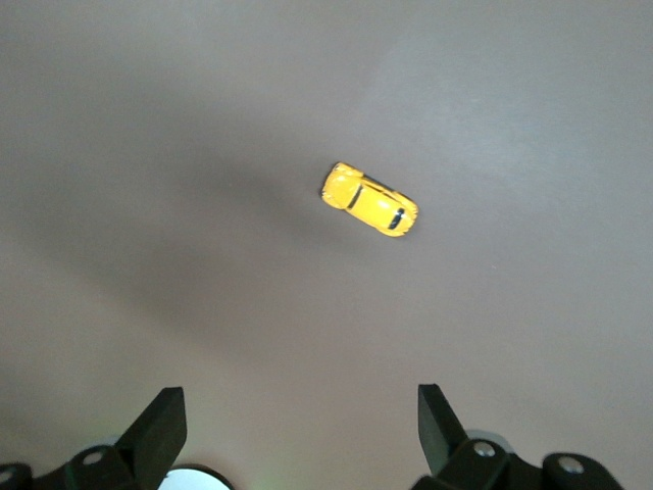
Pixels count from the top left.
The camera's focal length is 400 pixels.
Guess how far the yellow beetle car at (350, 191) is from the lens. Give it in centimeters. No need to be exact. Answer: It's 41 cm away.
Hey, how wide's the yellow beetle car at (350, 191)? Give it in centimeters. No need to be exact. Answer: That'd be about 4 cm.
